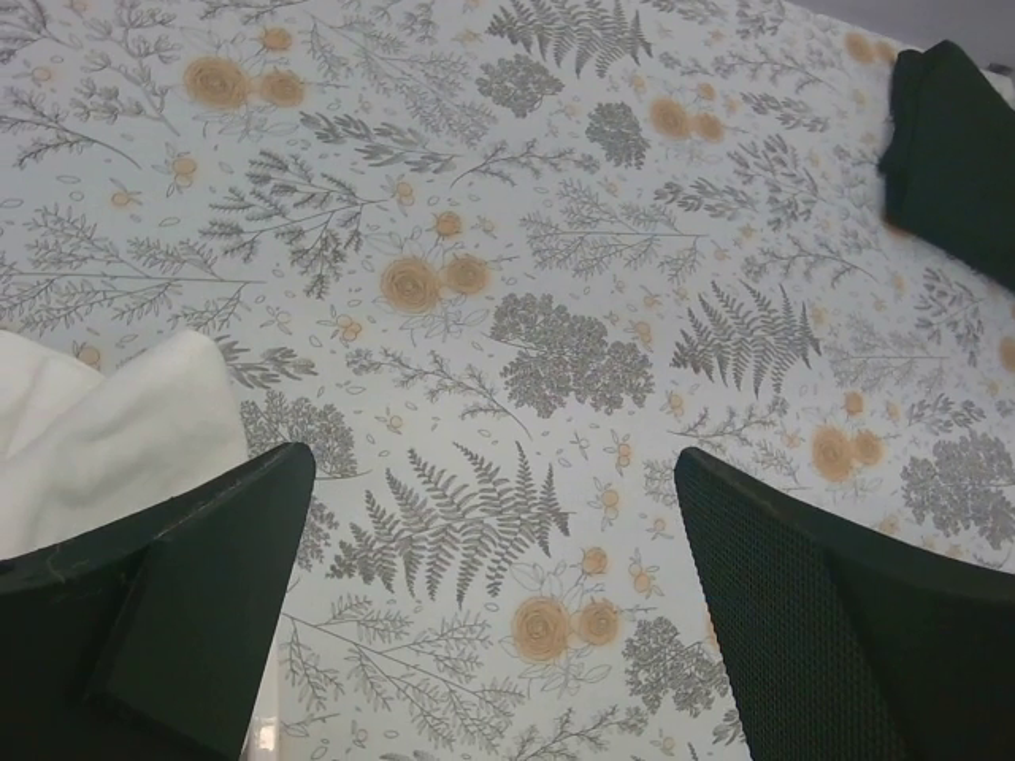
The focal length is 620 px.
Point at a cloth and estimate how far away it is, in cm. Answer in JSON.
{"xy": [949, 157], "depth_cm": 61.4}
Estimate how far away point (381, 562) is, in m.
0.368
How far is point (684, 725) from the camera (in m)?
0.408
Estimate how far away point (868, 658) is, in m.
0.072
